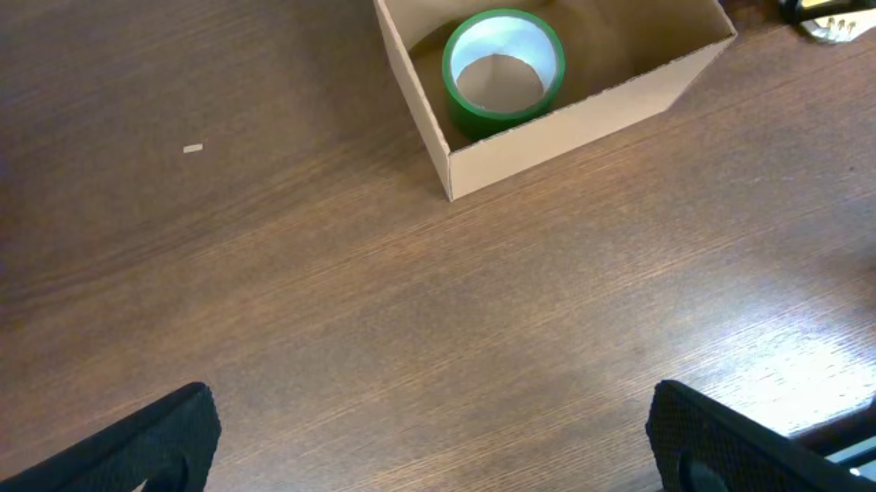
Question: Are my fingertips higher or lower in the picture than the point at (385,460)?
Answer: higher

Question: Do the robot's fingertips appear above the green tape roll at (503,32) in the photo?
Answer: no

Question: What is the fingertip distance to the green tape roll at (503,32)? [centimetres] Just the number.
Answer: 32.6

